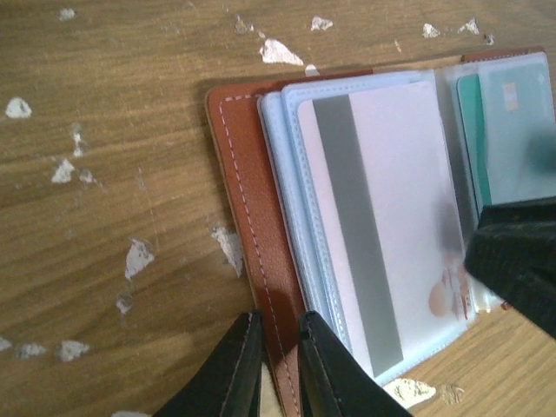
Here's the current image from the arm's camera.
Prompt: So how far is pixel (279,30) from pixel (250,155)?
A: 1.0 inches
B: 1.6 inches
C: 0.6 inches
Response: B: 1.6 inches

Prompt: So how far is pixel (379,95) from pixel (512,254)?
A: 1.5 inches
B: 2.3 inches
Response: B: 2.3 inches

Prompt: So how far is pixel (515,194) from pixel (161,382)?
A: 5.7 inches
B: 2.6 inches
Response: A: 5.7 inches

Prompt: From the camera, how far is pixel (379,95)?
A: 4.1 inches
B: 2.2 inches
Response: A: 4.1 inches

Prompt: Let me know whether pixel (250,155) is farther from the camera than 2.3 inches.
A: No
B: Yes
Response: B: Yes

